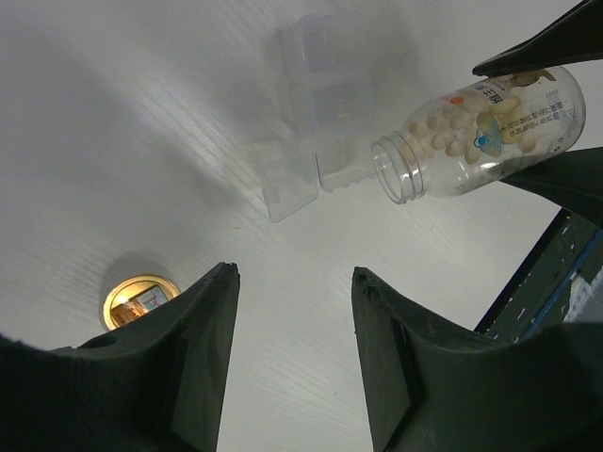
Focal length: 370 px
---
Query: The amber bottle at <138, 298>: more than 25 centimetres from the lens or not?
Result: No.
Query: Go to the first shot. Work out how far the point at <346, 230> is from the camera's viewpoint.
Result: 24.1 centimetres.
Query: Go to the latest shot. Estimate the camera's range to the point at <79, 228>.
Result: 17.1 centimetres.
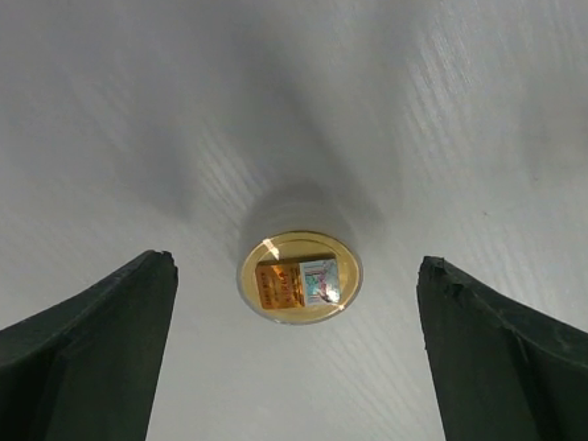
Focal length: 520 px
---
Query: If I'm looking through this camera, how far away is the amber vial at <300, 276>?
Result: 15.8 centimetres.
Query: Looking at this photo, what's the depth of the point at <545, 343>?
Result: 8.2 centimetres.
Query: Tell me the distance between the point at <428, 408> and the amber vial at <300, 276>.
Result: 10.2 centimetres.
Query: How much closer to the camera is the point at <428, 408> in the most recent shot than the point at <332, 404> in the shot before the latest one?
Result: 6.2 centimetres.
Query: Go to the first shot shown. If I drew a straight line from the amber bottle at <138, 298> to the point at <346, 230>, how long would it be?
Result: 12.9 centimetres.
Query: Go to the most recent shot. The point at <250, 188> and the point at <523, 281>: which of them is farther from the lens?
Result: The point at <523, 281>.
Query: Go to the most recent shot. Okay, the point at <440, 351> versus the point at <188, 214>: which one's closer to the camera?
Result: The point at <440, 351>.
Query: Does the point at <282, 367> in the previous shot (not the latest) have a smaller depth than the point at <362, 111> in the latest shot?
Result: No.
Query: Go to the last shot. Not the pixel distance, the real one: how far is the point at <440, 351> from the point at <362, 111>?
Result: 6.6 centimetres.
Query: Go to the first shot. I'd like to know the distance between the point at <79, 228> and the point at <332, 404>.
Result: 21.4 centimetres.
